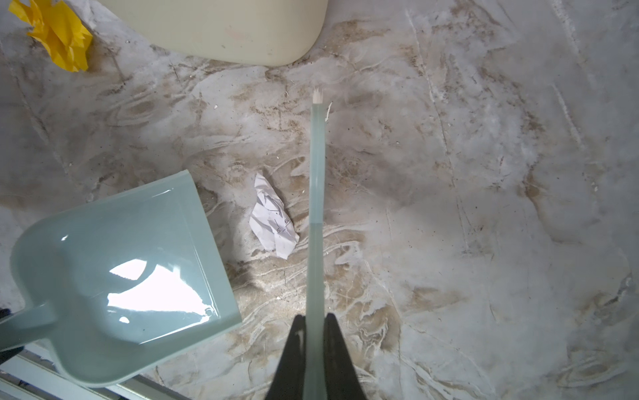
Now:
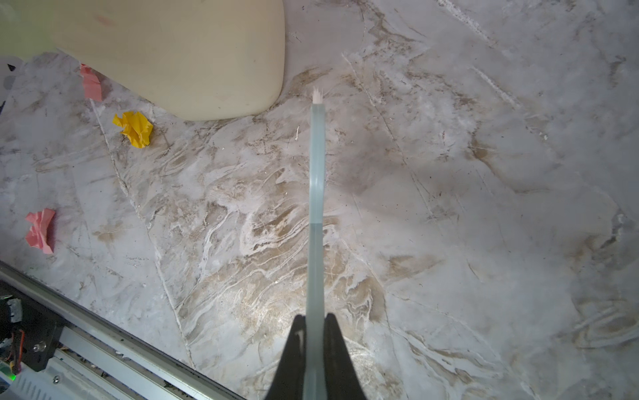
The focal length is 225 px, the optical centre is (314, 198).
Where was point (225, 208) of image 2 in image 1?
[214, 195]
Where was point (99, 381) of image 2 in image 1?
[12, 391]
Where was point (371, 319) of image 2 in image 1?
[383, 348]
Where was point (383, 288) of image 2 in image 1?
[400, 318]
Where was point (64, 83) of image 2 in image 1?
out of view
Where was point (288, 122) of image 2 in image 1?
[317, 92]
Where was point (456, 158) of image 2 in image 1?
[507, 191]
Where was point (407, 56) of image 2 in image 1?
[487, 44]
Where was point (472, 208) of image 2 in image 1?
[508, 249]
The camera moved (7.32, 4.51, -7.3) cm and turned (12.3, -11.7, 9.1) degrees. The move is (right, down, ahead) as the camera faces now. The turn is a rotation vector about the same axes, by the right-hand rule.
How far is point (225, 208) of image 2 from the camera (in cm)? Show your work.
Match in image 1: (214, 195)
Lens distortion: small
Without the rotation = (214, 195) rotated by (-12.3, 11.7, -9.1) degrees = (268, 254)
Parallax in y = 254 - 208 = 46 px
Pixels from centre = 254 - 198 = 56 px
Depth = (focal length · move down - pixels from centre · move ahead) / parallax = (225 · 4.51 - 56 · (-7.3)) / 46 = (1014.75 - (-408.8)) / 46 = 1423.55 / 46 = 30.9 cm
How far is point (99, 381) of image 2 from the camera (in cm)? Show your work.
Match in image 1: (12, 391)
Lens distortion: small, but non-square pixels can throw off triangulation
Depth ≈ 30.7 cm
